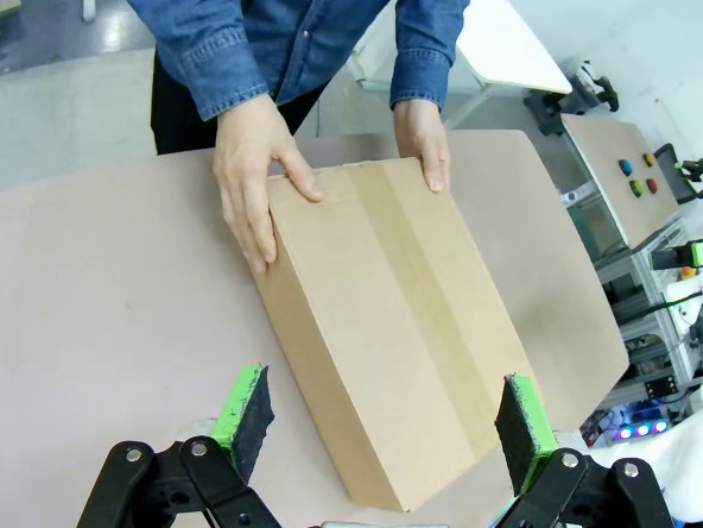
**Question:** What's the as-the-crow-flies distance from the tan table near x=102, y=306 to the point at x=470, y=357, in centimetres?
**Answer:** 39.5 cm

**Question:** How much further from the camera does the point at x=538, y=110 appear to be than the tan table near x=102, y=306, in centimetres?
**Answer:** 227.0 cm

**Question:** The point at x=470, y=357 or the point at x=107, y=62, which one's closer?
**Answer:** the point at x=470, y=357

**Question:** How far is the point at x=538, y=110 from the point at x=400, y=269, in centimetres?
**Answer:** 275.0 cm

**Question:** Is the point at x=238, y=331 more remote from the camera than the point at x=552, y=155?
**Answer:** no

